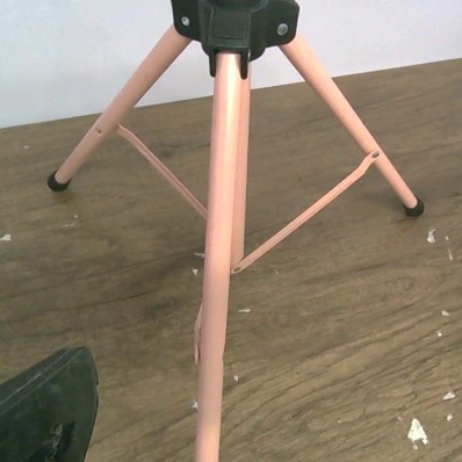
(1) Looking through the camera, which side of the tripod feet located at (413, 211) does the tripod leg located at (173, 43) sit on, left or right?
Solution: Left
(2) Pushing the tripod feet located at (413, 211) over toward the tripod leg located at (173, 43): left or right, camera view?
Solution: Left
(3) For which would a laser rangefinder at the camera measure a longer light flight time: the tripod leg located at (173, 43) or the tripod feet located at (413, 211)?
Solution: The tripod feet
